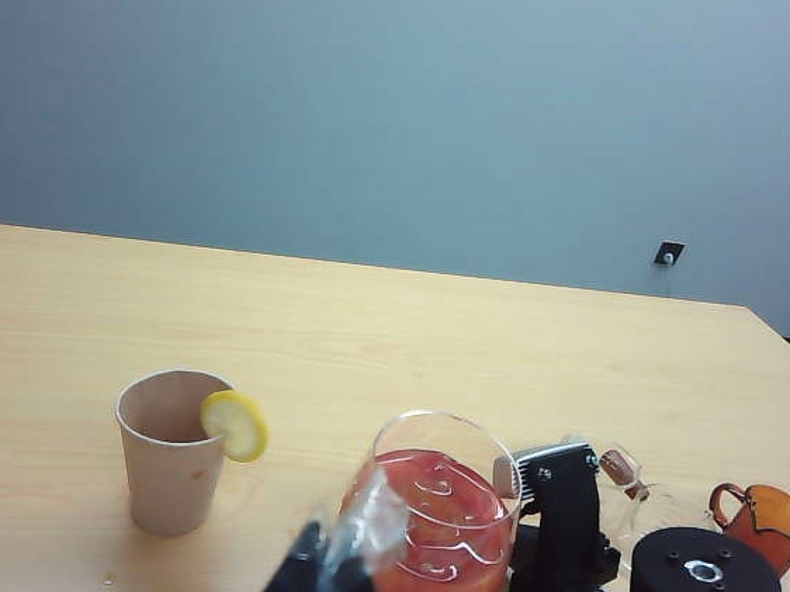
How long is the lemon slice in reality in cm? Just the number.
4.9

